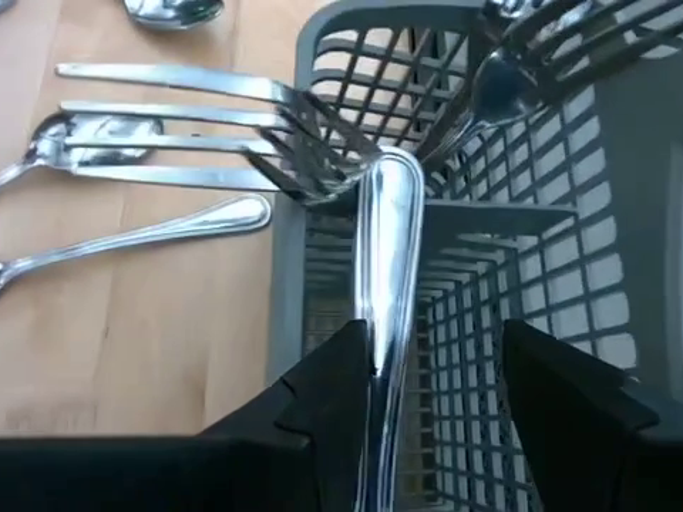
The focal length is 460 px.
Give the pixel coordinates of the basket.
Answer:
(599,214)

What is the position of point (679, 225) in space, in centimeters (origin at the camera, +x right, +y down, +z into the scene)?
(7.9, -0.7, 10.0)

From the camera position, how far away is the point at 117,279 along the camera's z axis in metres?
0.227

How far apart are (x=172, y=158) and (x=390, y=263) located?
0.180 metres

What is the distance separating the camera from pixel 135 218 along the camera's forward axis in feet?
0.781

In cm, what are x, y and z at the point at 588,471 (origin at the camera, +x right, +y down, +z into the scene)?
(3.4, 3.0, 6.1)

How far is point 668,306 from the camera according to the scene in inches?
4.02

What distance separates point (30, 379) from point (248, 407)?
0.611 feet

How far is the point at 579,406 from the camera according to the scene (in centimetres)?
6.4

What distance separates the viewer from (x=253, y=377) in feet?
0.742

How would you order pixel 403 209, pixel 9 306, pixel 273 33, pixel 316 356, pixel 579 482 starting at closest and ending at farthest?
1. pixel 579 482
2. pixel 316 356
3. pixel 403 209
4. pixel 9 306
5. pixel 273 33

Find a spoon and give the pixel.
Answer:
[87,135]

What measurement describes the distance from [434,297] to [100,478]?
20.0 centimetres

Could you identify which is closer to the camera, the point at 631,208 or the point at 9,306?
the point at 631,208

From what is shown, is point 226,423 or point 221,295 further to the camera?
point 221,295

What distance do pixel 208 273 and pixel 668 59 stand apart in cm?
20.5

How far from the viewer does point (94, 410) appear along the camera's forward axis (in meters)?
0.208

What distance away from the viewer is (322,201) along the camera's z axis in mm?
127

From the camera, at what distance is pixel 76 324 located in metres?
0.218
